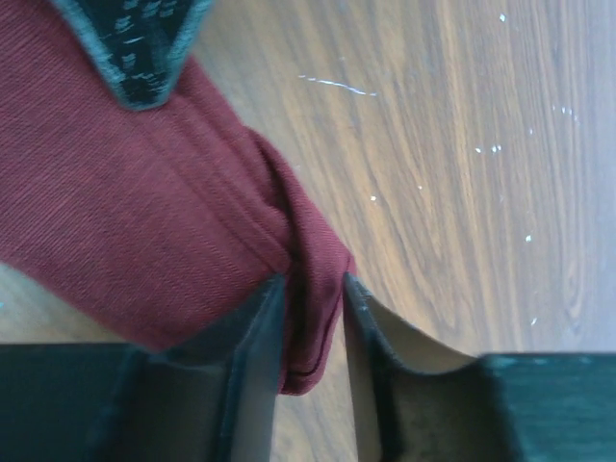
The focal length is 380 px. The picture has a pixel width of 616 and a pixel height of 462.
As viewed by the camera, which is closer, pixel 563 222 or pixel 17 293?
pixel 17 293

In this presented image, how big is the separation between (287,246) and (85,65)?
90mm

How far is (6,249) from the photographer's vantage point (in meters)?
0.108

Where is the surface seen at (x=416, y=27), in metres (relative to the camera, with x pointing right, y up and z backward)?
(0.053, 0.111, -0.199)

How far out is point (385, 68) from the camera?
0.192 metres

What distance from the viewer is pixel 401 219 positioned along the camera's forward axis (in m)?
0.217

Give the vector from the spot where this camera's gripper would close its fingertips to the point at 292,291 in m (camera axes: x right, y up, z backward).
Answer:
(-0.008, -0.005, -0.009)

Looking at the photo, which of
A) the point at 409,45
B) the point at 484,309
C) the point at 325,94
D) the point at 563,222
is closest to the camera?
the point at 325,94

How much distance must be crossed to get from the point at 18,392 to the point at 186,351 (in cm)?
4.4

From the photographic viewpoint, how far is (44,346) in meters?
0.035

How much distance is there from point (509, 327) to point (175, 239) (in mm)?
292

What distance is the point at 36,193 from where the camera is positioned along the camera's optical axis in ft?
0.357

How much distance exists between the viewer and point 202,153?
0.132 meters

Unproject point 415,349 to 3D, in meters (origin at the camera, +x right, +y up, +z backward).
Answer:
(0.020, -0.023, -0.076)

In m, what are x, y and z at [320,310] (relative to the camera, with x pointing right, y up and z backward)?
(0.002, -0.031, -0.160)

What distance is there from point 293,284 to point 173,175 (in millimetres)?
63

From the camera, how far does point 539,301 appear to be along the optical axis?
345 millimetres

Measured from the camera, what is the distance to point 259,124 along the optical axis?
0.157m

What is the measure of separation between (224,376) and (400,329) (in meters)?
0.048

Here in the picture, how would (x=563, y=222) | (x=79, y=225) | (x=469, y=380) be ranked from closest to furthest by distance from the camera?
(x=469, y=380) < (x=79, y=225) < (x=563, y=222)

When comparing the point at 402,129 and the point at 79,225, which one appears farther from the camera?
the point at 402,129

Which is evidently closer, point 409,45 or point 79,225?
point 79,225

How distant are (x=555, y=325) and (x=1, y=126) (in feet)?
1.451

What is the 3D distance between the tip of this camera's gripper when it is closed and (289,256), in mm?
15

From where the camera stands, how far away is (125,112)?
0.117 m

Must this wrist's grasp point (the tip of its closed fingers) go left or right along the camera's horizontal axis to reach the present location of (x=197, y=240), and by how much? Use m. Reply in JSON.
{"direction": "left", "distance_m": 0.041}

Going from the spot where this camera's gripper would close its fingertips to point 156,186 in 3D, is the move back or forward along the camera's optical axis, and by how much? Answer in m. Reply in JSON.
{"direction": "back", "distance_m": 0.023}
